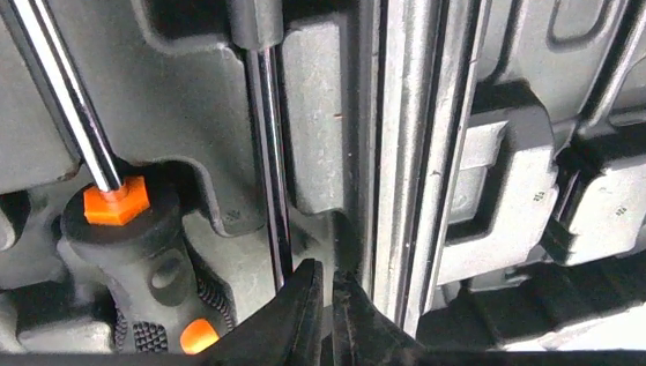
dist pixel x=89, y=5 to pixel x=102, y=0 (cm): 0.2
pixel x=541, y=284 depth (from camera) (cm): 20.2
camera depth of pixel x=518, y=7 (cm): 11.9
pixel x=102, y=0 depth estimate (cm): 8.1
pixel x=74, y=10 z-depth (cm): 8.1
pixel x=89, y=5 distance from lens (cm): 8.1
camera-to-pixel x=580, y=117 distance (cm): 14.7
